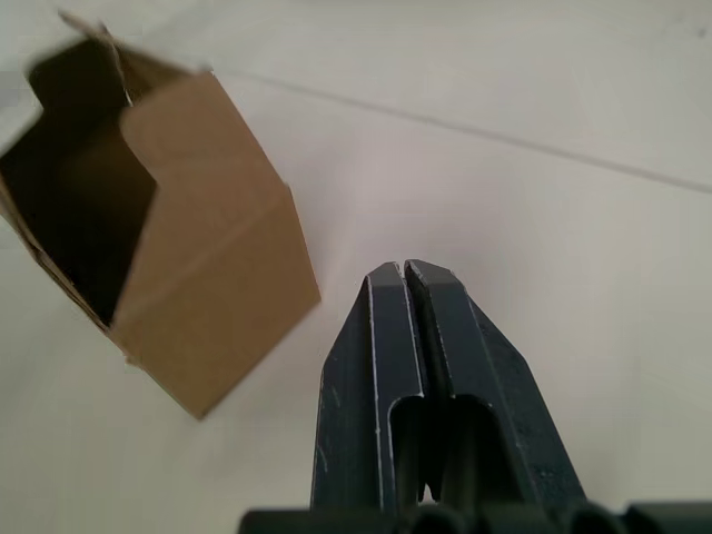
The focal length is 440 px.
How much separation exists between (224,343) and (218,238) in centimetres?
4.5

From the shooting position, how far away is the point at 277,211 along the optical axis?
14.7 cm

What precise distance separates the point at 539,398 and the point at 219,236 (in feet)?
0.33

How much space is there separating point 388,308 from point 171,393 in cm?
11.0

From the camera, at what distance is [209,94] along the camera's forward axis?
0.13 metres

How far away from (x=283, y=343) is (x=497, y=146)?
6.03 inches

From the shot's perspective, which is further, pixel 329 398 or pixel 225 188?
pixel 225 188

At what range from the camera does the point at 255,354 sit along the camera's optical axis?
0.18 m

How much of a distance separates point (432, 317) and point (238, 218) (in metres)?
0.09

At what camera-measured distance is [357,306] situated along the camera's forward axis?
75 millimetres

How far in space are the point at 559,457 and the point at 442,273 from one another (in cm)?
3.7

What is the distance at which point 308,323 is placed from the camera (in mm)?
183

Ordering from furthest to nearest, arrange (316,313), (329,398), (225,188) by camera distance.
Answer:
(316,313), (225,188), (329,398)

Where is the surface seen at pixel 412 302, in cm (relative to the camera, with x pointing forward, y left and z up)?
(7.7, -1.0, -0.7)

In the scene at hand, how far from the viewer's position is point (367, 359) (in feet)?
0.21

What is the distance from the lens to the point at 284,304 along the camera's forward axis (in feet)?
0.57

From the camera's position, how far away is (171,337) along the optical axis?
0.447ft

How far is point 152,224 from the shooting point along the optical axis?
0.375ft

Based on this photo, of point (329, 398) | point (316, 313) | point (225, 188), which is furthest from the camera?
point (316, 313)

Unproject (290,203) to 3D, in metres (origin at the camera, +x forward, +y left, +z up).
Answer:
(0.150, 0.022, 0.021)

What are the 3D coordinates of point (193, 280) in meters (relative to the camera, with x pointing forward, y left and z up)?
(0.132, 0.049, -0.005)

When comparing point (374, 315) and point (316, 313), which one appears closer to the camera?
point (374, 315)
